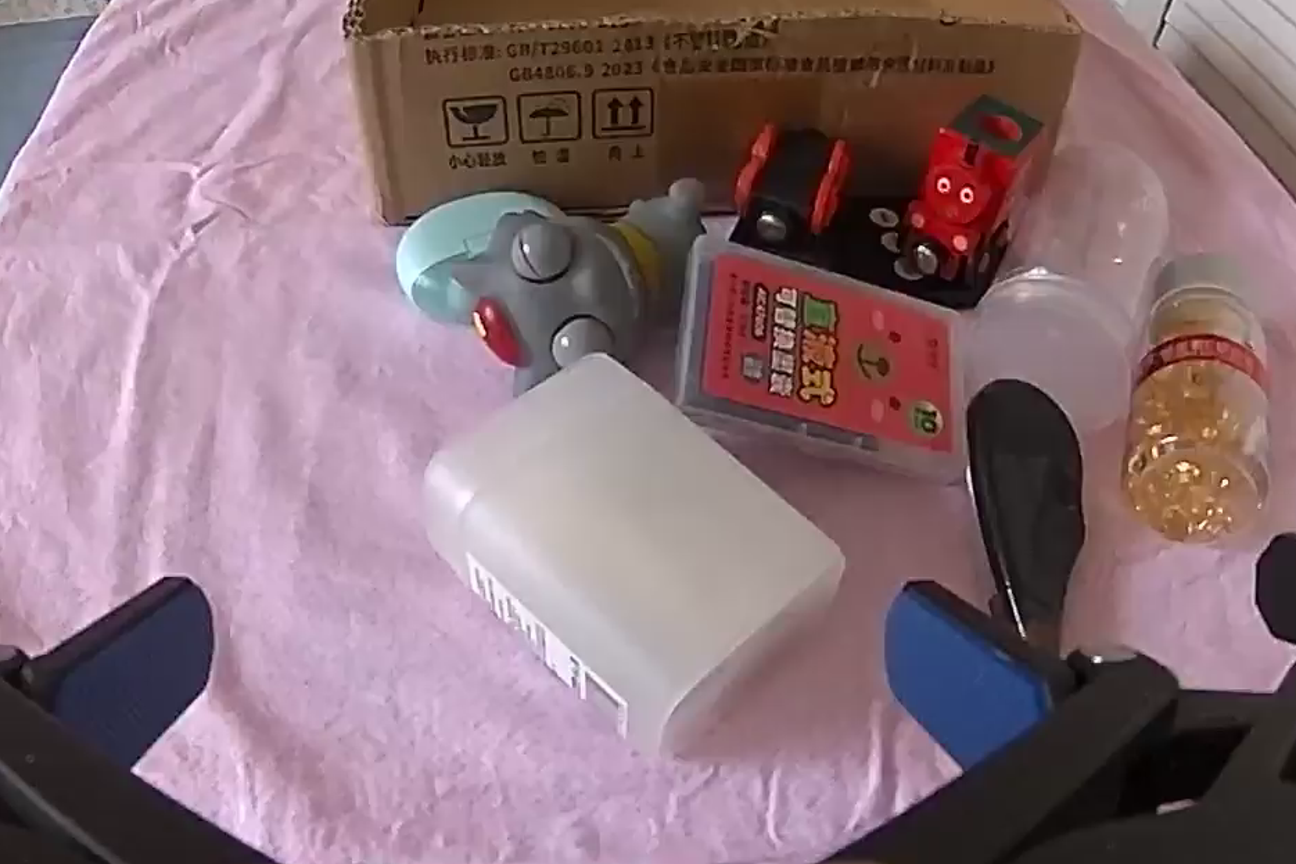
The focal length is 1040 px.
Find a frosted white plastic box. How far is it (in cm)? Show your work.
Pixel: (620, 541)
Endpoints: (523, 641), (717, 443)
Size in the image = √((717 - 523)² + (641 - 443)²) = 277 px
Physical size ≈ 6.5 cm
Distance = focal length × physical size / size in the image = 1040 × 6.5 / 277 = 24.4 cm
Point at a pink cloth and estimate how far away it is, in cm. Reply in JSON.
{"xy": [173, 359], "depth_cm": 32.0}
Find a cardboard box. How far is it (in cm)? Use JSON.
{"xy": [566, 47], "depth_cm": 31.2}
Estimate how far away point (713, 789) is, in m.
0.219
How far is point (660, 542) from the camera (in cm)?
22.3
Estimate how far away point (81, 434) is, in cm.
29.7
